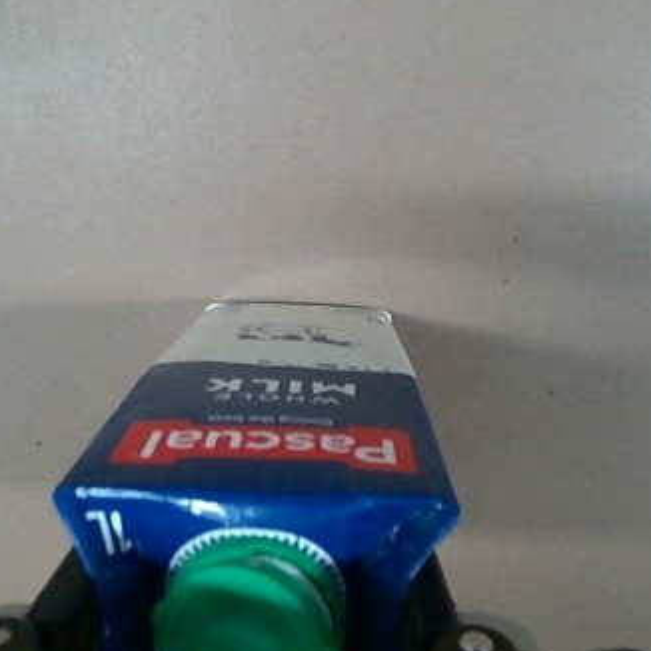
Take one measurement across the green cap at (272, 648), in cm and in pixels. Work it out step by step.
Actual span: about 3.0 cm
Opposite edges: (154, 648), (340, 648)
Apparent span = 340 - 154 = 186 px
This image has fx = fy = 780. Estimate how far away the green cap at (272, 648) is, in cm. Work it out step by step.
Distance = focal length * actual span / apparent span = 780 * 3.0 / 186 = 12.6 cm
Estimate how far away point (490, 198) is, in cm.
30.1
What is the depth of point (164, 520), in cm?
12.5
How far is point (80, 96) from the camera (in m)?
0.298
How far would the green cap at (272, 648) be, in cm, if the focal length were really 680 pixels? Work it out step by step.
Distance = focal length * actual span / apparent span = 680 * 3.0 / 186 = 11.0 cm
